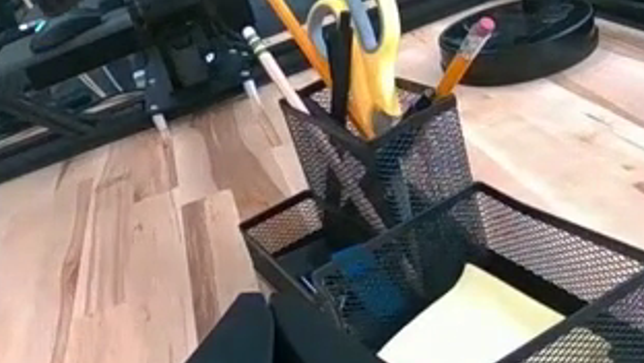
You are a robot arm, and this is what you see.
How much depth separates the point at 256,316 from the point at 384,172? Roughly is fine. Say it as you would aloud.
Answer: twenty-four centimetres
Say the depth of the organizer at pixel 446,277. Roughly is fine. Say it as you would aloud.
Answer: thirty-six centimetres
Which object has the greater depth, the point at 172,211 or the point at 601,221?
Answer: the point at 172,211
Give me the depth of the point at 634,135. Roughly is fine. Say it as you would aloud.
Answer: forty-six centimetres
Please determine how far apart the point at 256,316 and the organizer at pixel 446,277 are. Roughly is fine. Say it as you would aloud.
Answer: twenty-eight centimetres
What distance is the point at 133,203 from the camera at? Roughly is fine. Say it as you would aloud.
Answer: fifty-seven centimetres
